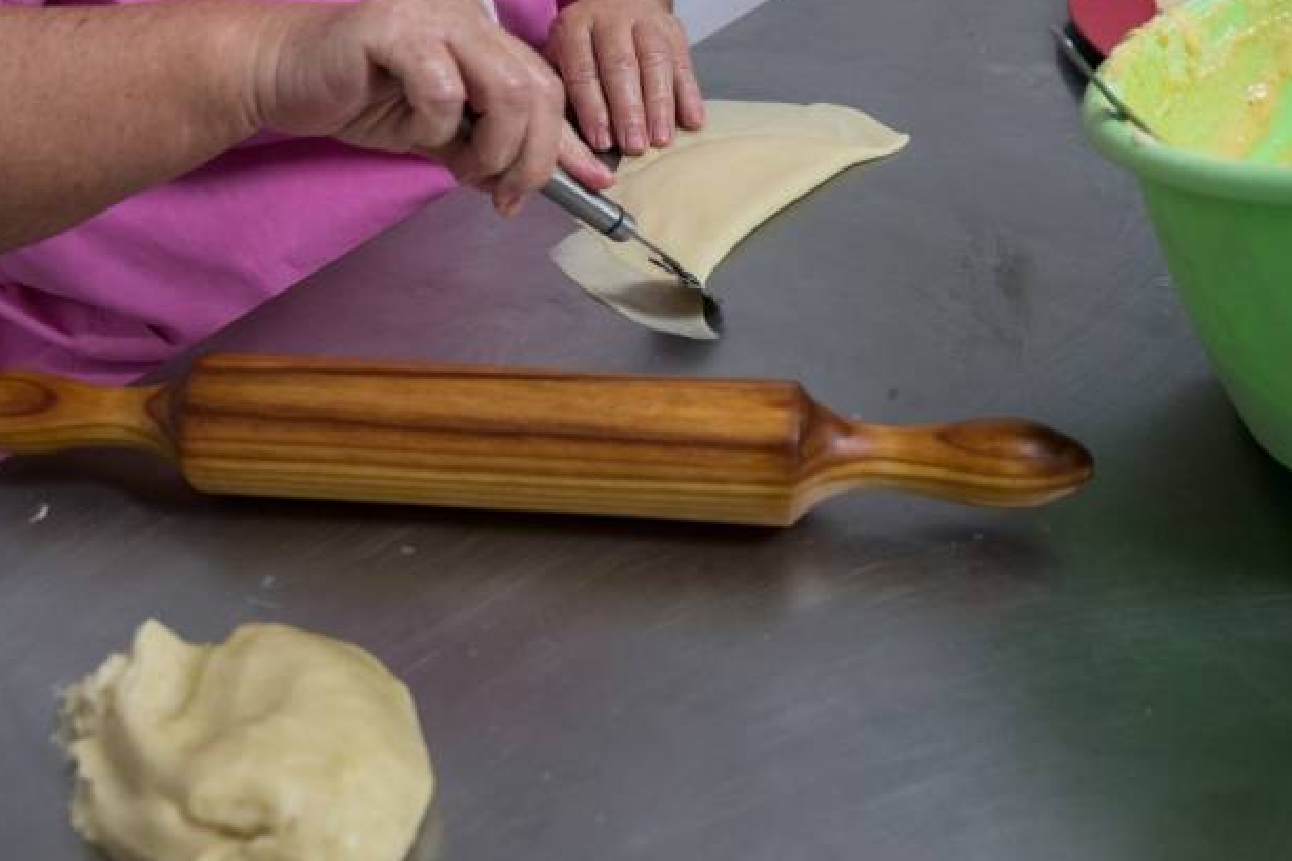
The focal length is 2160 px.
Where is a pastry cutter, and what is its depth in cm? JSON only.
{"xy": [615, 226], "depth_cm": 91.4}
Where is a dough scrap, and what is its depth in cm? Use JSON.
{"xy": [716, 198], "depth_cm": 97.8}
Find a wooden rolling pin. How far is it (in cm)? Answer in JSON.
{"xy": [518, 441], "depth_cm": 79.2}
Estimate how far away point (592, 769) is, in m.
0.73
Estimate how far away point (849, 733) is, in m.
0.74
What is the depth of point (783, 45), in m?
1.13
